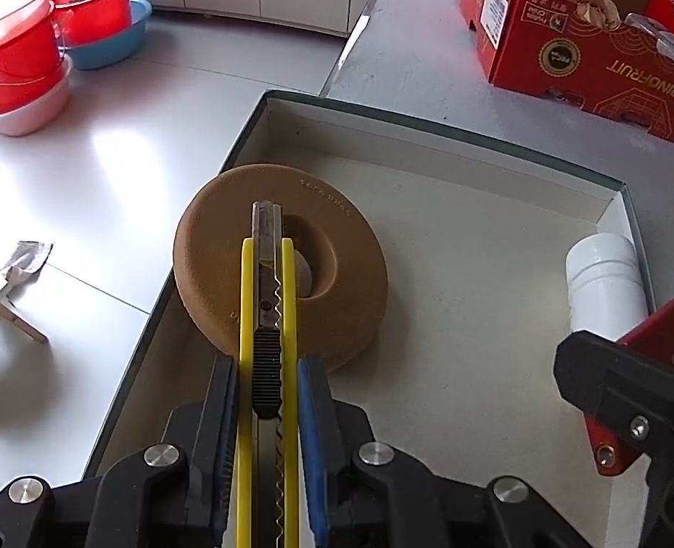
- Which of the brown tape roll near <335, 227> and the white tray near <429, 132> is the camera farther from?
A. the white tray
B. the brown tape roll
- A
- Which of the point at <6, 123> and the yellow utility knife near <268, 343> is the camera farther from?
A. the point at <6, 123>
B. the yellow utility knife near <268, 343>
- A
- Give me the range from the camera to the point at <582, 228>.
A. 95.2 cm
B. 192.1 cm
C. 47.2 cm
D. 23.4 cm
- D
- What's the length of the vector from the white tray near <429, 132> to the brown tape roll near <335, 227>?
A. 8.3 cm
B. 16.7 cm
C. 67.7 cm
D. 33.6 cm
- A
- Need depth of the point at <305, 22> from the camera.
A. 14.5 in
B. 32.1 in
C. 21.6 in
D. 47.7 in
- D
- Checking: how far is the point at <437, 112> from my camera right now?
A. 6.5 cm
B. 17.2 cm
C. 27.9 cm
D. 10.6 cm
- C
